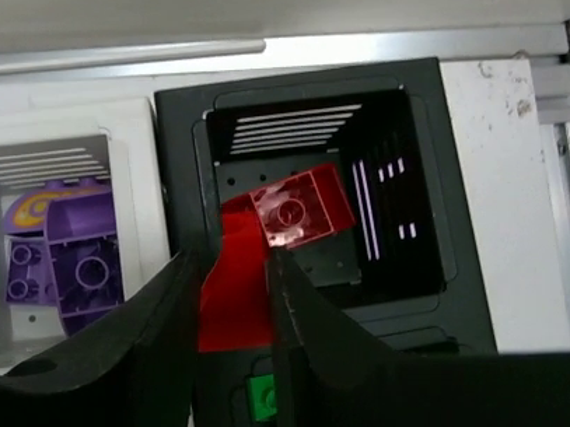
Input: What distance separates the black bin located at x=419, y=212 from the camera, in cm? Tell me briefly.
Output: It's 21.1 cm away.
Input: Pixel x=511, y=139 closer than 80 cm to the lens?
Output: yes
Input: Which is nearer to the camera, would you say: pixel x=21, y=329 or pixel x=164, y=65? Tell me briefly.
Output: Pixel x=21, y=329.
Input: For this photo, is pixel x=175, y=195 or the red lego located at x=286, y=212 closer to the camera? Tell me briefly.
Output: Pretty sure it's pixel x=175, y=195.
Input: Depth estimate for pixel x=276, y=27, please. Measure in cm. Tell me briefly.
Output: 34.5 cm from the camera.
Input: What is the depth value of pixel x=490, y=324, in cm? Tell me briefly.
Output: Somewhere near 20.1 cm.
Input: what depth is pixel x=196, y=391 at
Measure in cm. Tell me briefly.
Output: Pixel x=196, y=391 sits about 18.4 cm away.
